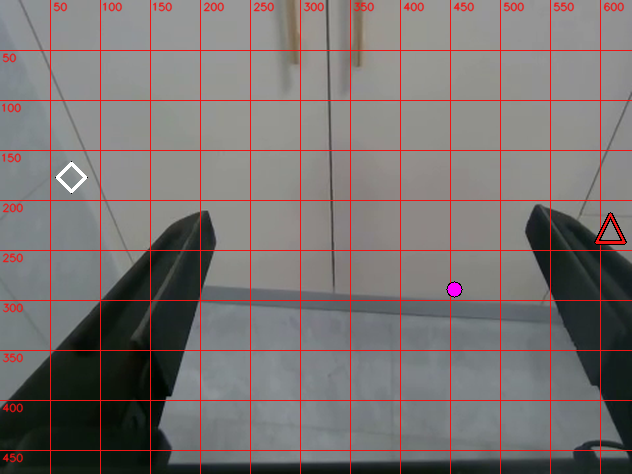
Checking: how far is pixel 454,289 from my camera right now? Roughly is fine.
85 cm

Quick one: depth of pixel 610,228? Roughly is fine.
71 cm

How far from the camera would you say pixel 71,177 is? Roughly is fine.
74 cm

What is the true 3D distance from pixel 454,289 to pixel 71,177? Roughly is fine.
74 cm

